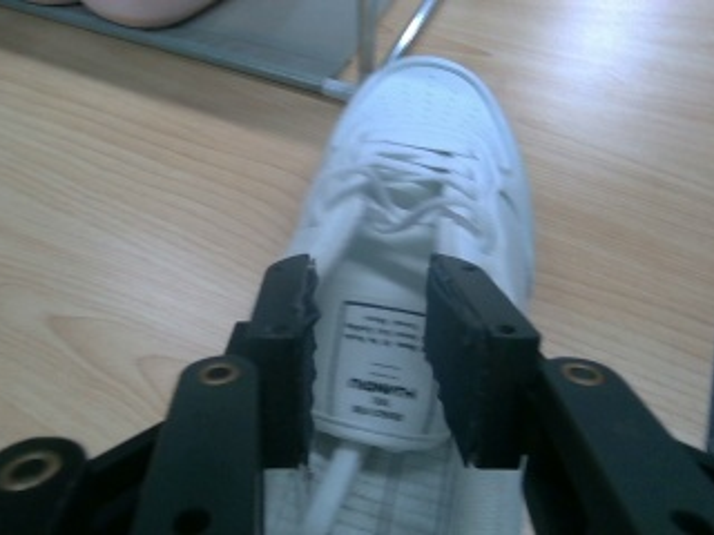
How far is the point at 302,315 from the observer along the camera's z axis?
84 millimetres

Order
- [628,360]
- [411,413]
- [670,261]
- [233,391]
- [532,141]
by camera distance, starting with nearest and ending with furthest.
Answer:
[233,391] → [411,413] → [628,360] → [670,261] → [532,141]

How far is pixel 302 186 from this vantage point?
278 millimetres

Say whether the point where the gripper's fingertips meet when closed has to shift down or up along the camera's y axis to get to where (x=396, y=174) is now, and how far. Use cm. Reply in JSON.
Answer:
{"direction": "up", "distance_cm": 4.0}

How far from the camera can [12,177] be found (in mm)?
287

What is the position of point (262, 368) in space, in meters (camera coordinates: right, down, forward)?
(-0.015, 0.016, 0.076)

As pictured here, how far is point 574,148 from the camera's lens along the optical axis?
0.944 feet

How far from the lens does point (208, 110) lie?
0.31 meters

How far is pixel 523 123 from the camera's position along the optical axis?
299 mm

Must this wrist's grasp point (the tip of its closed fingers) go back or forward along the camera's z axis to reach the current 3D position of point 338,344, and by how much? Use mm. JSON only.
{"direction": "forward", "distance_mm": 50}

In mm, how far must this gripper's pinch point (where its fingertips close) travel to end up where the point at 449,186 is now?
76

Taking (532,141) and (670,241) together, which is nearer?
(670,241)

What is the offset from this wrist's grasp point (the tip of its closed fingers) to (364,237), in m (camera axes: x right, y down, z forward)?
(0.000, -0.017, 0.056)

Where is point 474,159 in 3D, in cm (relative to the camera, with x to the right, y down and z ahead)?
(4.5, -4.2, 18.9)

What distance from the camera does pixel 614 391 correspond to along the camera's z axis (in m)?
0.07

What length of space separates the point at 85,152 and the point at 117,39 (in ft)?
0.39

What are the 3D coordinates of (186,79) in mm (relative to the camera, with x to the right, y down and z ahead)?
(-119, -131, 328)

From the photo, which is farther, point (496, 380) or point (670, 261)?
point (670, 261)

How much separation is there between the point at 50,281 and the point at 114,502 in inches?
9.08

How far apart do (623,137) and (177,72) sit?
0.955 feet

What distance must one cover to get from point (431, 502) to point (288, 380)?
0.11 metres

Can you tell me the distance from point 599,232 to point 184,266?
0.22 m

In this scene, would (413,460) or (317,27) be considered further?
(317,27)

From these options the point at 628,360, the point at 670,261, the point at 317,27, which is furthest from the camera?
the point at 317,27

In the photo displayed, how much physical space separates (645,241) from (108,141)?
0.32m

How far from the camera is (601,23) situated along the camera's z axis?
34.7 cm

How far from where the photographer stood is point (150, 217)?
269 mm
